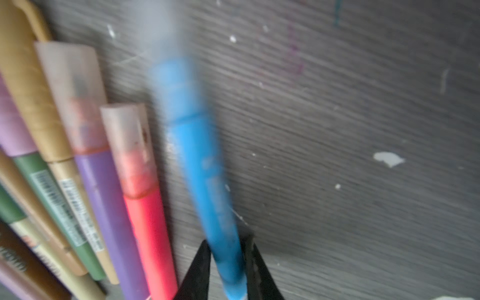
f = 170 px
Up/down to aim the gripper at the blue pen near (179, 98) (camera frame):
up
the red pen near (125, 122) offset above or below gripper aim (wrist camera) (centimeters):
7 up
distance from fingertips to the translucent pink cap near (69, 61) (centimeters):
10
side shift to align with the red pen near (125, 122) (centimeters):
4 left
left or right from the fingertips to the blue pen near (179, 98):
left
